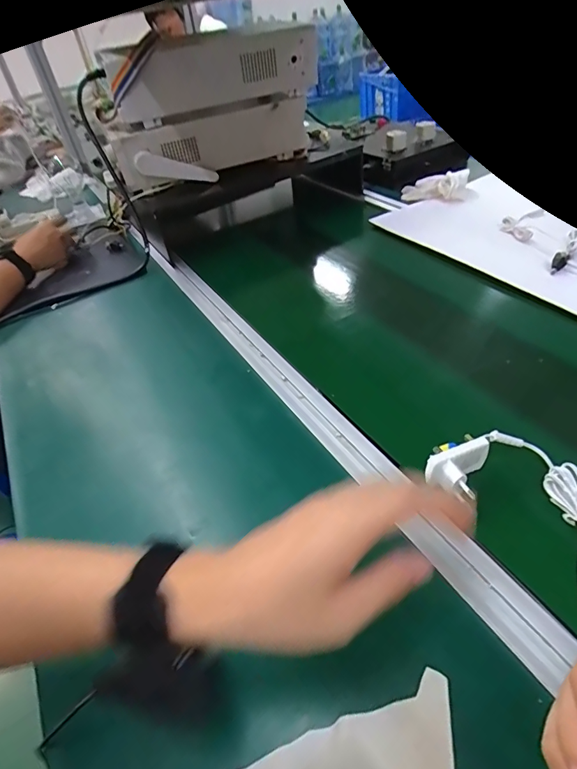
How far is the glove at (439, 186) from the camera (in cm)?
90.2
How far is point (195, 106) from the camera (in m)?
0.746
